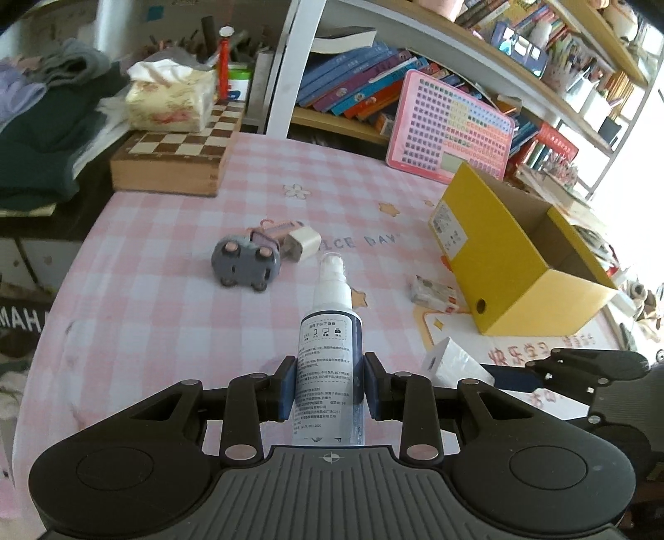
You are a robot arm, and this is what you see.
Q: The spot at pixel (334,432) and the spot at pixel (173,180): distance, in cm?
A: 34.3cm.
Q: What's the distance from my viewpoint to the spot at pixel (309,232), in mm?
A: 320mm.
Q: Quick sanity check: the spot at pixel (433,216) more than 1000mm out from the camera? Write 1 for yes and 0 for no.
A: 0
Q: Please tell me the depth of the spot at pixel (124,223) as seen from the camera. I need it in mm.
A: 286mm.
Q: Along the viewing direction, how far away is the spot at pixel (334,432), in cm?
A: 11.1cm.
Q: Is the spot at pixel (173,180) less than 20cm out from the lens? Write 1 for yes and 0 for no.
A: 0
